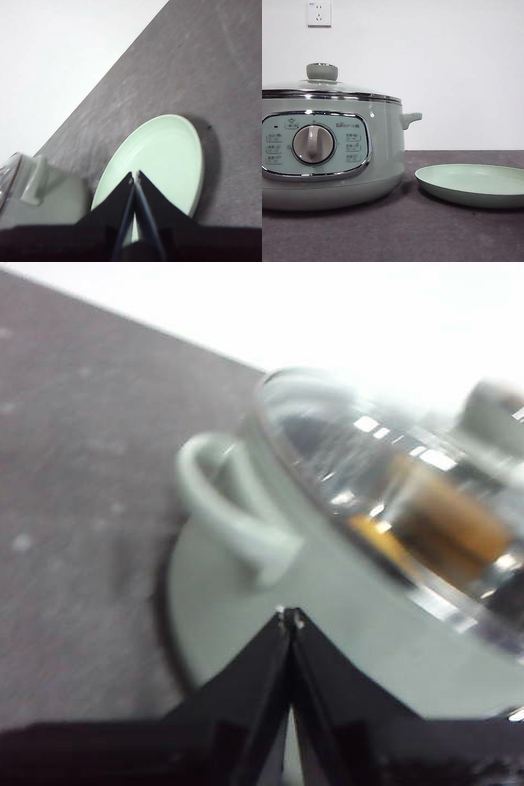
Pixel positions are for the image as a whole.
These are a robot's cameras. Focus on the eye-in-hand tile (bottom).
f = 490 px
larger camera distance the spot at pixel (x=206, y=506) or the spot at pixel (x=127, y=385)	The spot at pixel (x=127, y=385)
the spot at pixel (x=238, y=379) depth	697 millimetres
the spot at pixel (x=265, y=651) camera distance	104 millimetres
